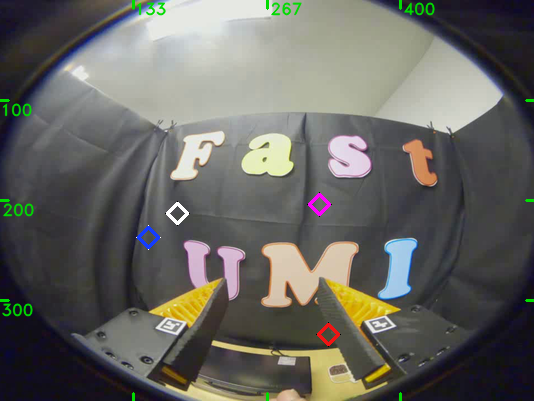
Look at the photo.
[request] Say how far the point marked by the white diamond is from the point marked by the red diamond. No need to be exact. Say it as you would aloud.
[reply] thirty-six inches
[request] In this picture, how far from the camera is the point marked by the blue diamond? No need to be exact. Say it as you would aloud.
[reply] thirty-one inches
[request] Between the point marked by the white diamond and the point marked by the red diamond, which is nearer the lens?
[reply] the point marked by the red diamond
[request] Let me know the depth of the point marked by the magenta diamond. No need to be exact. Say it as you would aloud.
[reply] twenty-seven inches
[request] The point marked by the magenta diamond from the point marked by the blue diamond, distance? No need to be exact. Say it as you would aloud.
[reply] thirty-four inches
